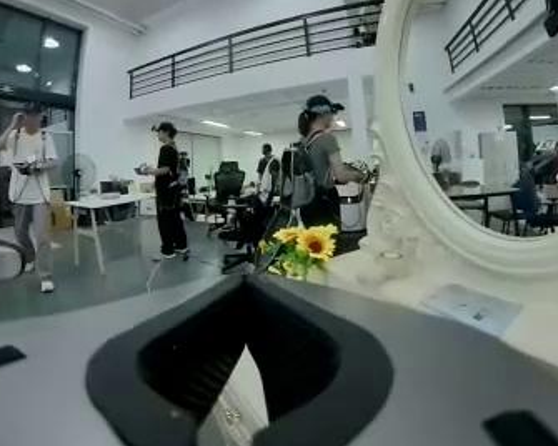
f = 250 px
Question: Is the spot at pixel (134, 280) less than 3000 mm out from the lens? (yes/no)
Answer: yes

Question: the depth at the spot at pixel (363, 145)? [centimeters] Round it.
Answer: 361 cm

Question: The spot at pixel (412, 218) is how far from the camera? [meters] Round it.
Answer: 0.52 m

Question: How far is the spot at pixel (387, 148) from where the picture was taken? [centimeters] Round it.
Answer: 54 cm

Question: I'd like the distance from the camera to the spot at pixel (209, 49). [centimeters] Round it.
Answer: 414 cm

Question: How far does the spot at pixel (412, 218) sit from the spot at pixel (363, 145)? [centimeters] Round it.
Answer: 344 cm

